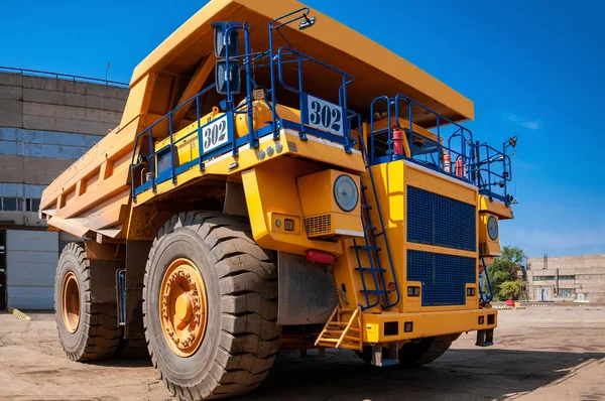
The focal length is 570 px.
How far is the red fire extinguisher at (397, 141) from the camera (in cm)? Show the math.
Edges: (397, 127), (398, 154)
Actual size ~ 27.6 cm
Apparent size = sqrt((398 - 397)**2 + (154 - 127)**2) = 27 px
Distance = focal length * actual size / apparent size = 570 * 27.6 / 27 = 582.7 cm
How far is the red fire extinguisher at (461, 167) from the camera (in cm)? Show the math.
Edges: (460, 155), (460, 178)
Actual size ~ 28.3 cm
Apparent size = 178 - 155 = 23 px
Distance = focal length * actual size / apparent size = 570 * 28.3 / 23 = 701.3 cm
